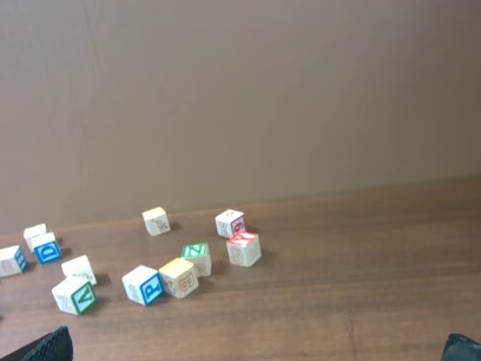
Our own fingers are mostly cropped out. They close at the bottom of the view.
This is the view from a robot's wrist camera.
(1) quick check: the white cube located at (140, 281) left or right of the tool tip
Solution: Left.
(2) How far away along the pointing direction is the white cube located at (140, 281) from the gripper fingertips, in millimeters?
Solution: 278 millimeters from the fingertips.
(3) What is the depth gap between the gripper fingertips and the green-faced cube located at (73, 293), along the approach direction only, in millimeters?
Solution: The green-faced cube located at (73, 293): 271 millimeters.
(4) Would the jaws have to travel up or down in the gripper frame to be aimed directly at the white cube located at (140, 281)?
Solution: Move down.
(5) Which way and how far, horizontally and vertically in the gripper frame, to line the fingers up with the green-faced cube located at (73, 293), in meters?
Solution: It's 0.204 meters left and 0.185 meters down.
